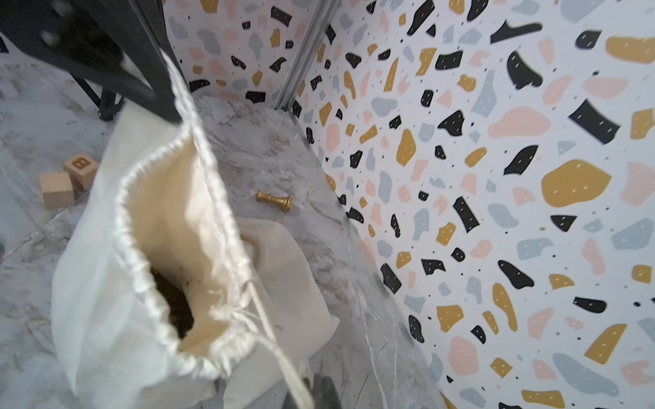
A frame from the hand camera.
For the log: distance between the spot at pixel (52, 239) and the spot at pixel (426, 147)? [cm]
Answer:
approx 56.1 centimetres
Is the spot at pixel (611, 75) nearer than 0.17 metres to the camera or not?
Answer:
No
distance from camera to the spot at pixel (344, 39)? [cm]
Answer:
The camera is 68.2 centimetres from the spot at pixel (344, 39).
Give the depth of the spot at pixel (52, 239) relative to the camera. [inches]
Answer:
13.3 inches or so.
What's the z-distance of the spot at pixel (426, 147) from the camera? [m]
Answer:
The spot at pixel (426, 147) sits about 0.543 metres away.
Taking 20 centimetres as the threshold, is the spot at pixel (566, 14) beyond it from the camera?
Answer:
Yes
